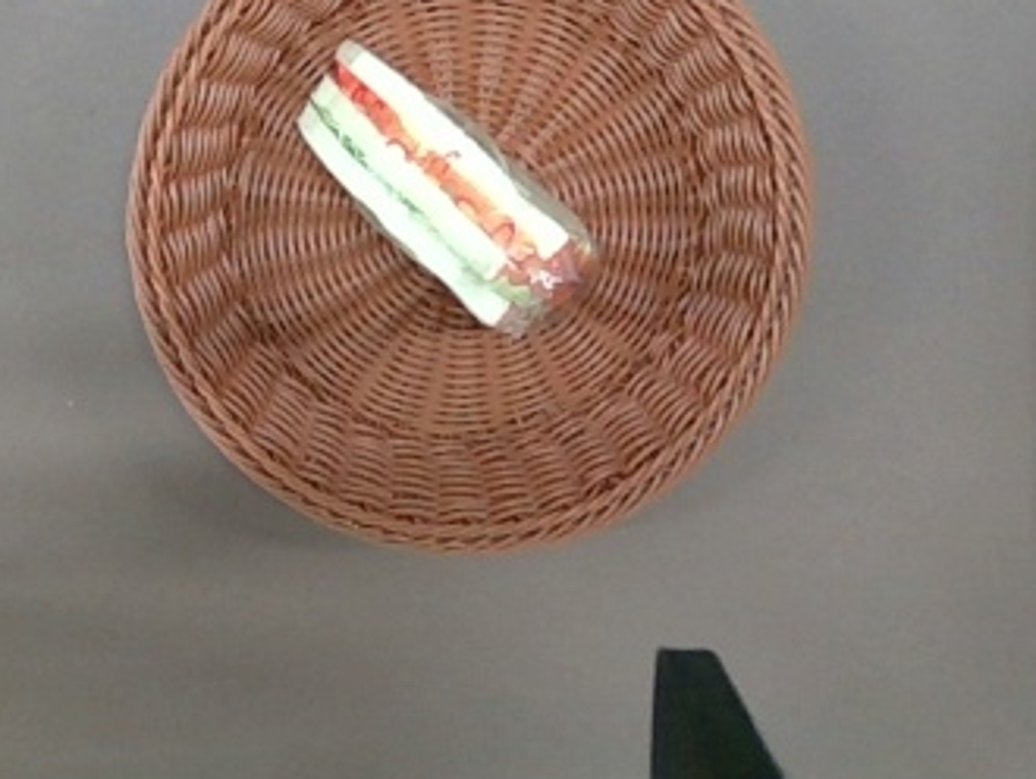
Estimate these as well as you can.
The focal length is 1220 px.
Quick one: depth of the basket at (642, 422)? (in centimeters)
56.2 cm

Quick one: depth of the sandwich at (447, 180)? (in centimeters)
47.5 cm

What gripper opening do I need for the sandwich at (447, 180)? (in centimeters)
5.1 cm

